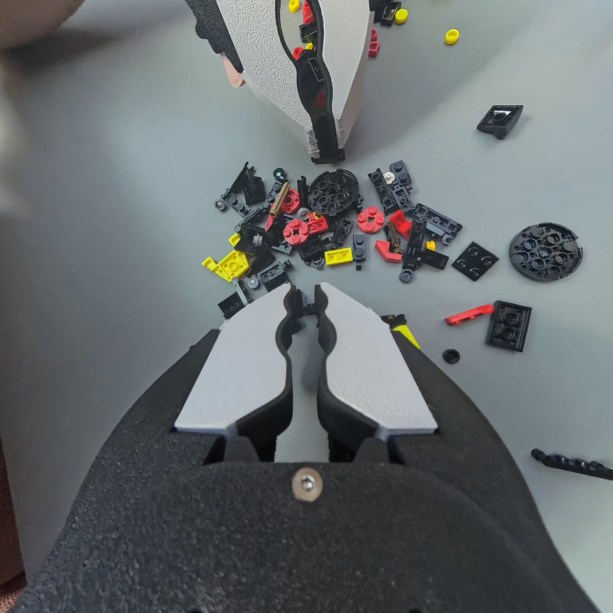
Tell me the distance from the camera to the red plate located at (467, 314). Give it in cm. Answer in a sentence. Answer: The red plate located at (467, 314) is at a depth of 13.5 centimeters.
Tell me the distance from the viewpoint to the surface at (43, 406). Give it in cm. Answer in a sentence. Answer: From the lens, the surface at (43, 406) is about 18.4 centimeters away.
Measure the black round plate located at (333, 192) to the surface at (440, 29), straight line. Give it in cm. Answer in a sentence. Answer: As the crow flies, the black round plate located at (333, 192) to the surface at (440, 29) is 13.4 centimeters.
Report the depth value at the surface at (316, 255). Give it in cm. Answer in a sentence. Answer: The surface at (316, 255) appears at a camera distance of 16.0 centimeters.
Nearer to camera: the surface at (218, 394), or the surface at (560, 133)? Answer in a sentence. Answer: Of the surface at (218, 394) and the surface at (560, 133), the one in front from the camera's view is the surface at (218, 394).
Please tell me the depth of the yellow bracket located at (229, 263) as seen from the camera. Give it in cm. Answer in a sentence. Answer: The camera depth at the yellow bracket located at (229, 263) is 16.8 centimeters.
